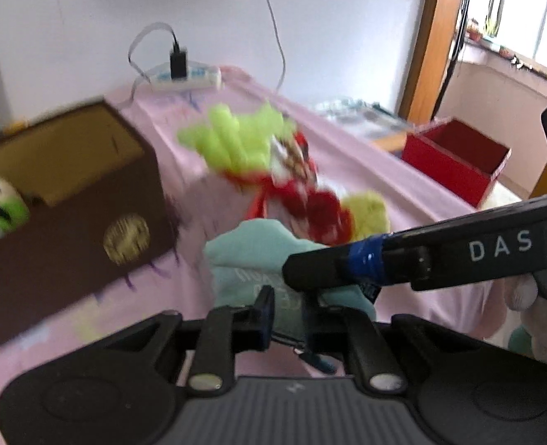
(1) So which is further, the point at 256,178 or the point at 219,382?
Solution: the point at 256,178
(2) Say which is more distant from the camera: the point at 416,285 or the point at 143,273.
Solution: the point at 143,273
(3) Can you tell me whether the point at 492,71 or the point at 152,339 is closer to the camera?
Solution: the point at 152,339
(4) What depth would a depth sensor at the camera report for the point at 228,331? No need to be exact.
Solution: 8 cm
